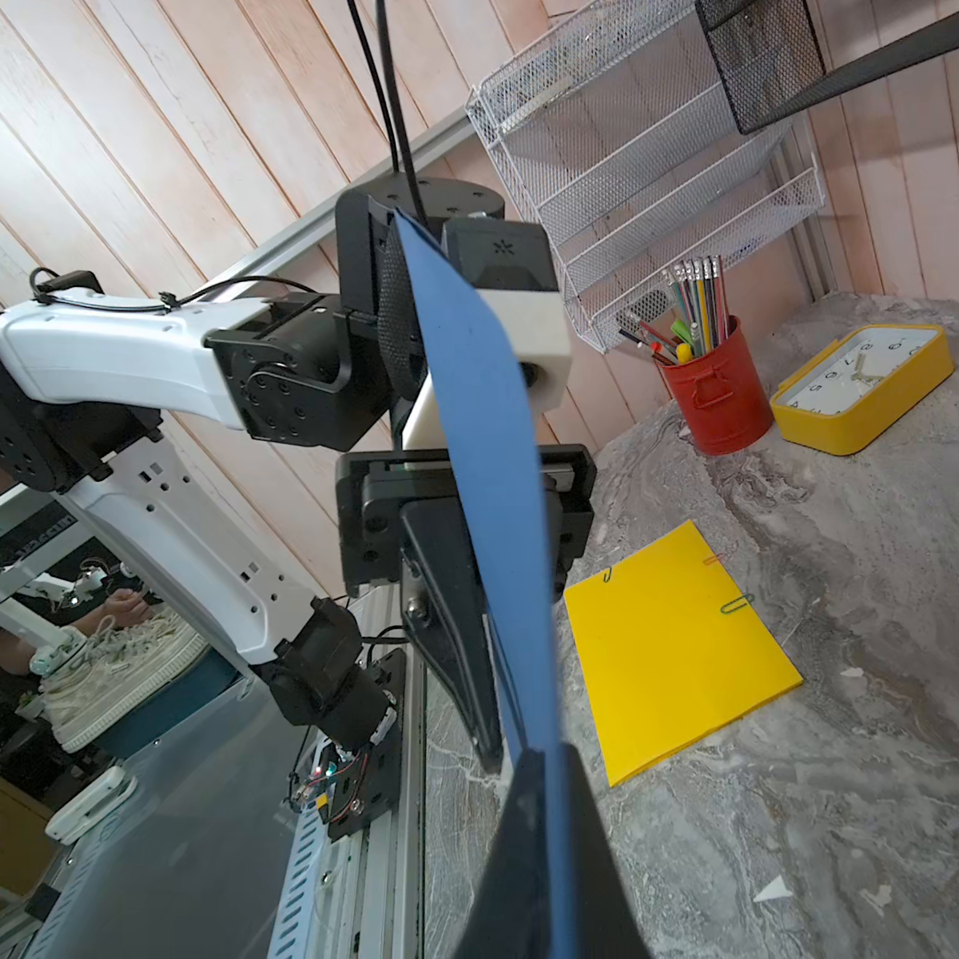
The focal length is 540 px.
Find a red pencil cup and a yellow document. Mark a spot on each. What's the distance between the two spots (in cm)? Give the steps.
Red pencil cup: pixel (718, 391), depth: about 57.3 cm
Yellow document: pixel (686, 664), depth: about 42.3 cm
Gap in the image plane: about 23.4 cm
Depth gap = 57.3 - 42.3 = 15.0 cm
Straight-line distance = sqrt(gap in the image plane^2 + depth gap^2) = sqrt(23.4^2 + 15.0^2) = 27.8 cm
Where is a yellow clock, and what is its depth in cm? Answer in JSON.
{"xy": [878, 371], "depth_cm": 50.5}
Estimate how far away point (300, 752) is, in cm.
60.5
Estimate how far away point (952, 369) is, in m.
0.507
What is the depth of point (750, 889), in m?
0.291
